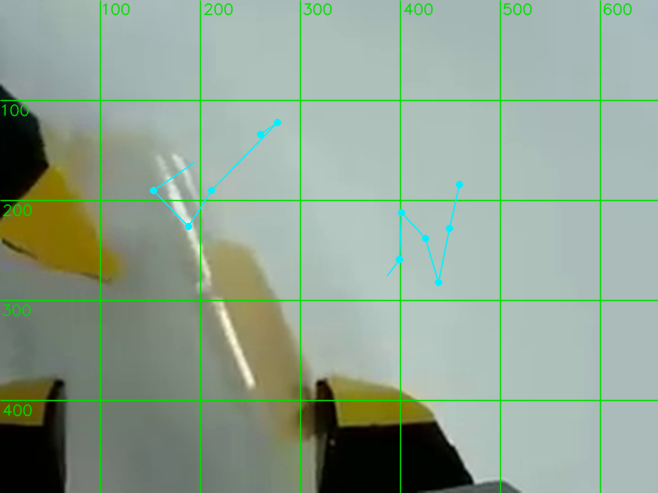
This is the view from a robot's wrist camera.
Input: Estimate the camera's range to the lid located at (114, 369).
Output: 189 millimetres
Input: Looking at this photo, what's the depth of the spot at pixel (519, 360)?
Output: 197 millimetres
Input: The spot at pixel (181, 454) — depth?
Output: 180 millimetres
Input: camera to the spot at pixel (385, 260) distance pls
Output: 210 millimetres
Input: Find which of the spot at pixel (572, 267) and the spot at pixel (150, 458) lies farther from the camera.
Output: the spot at pixel (572, 267)
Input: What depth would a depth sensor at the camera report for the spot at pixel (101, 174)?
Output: 217 millimetres
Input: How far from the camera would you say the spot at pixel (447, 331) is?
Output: 201 millimetres
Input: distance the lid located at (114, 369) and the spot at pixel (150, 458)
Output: 44 millimetres
